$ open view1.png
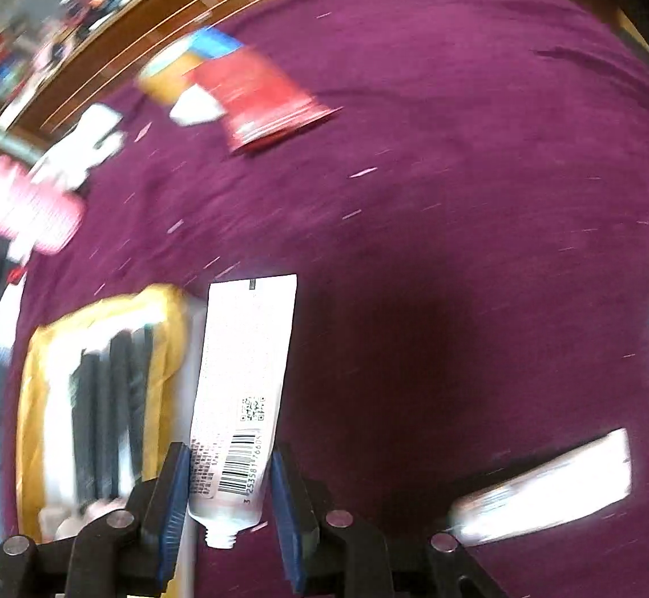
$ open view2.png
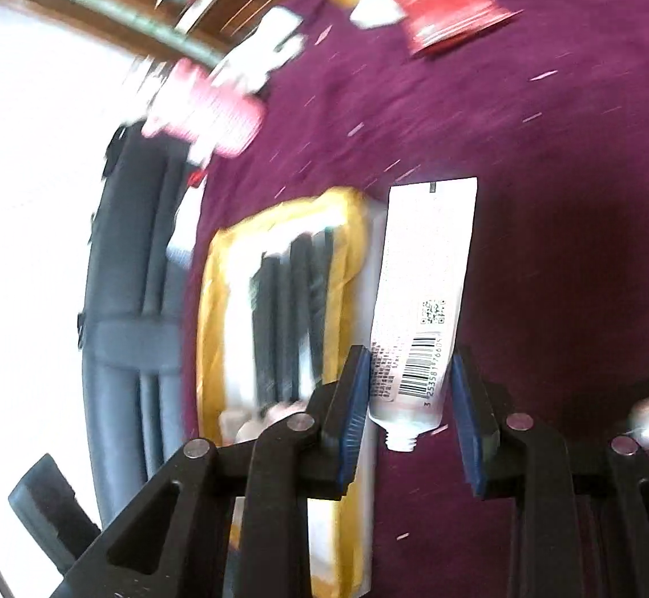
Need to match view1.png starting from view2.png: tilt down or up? up
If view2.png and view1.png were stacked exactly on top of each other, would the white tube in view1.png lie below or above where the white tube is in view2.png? below
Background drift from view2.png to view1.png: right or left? left
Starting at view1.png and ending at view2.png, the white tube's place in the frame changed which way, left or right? right
